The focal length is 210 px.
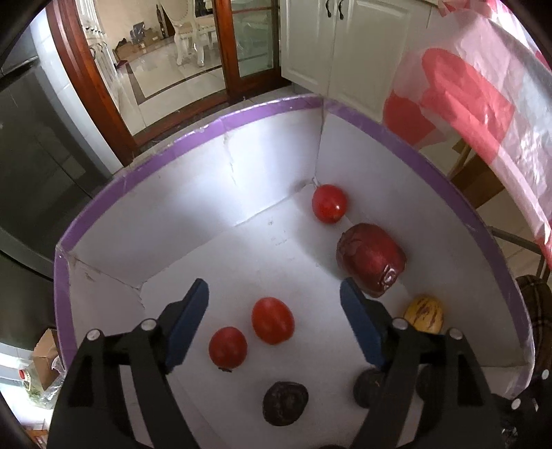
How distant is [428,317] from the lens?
5.18 inches

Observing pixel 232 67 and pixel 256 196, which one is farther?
pixel 232 67

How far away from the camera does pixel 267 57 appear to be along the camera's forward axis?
104.4cm

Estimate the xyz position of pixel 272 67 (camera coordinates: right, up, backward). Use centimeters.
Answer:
(-2.5, 106.4, -112.4)

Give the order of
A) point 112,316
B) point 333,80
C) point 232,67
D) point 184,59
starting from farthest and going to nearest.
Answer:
point 184,59
point 232,67
point 333,80
point 112,316

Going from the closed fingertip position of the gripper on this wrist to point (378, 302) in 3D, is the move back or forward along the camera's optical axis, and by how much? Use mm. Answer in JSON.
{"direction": "back", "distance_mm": 46}

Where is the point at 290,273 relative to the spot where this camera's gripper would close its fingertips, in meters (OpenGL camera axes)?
(0.014, -0.008, -0.064)

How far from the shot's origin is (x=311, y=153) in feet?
0.65

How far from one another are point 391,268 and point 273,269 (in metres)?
0.10

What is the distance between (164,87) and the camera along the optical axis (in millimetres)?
1333

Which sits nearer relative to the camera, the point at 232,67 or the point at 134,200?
the point at 134,200

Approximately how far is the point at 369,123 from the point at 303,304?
15.9cm

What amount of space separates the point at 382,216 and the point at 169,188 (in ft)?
0.58

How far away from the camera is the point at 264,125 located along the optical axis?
15.0 cm

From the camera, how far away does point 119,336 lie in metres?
0.06

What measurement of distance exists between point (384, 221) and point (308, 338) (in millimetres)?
123

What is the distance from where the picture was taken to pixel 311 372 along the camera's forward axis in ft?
0.50

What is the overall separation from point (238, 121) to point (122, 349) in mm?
150

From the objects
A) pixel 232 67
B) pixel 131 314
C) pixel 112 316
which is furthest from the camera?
pixel 232 67

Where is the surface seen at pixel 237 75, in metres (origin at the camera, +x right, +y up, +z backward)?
(-0.232, 0.913, -1.030)

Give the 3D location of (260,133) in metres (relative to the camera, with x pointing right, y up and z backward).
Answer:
(-0.012, 0.073, -0.154)

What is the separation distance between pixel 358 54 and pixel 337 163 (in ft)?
2.62

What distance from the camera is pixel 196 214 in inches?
6.93

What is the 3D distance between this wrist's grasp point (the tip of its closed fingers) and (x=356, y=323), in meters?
0.06

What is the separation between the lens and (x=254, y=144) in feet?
0.52

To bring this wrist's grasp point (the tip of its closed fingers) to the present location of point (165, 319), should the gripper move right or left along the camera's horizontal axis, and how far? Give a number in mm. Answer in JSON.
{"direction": "left", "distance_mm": 44}

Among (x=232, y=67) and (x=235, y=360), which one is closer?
(x=235, y=360)
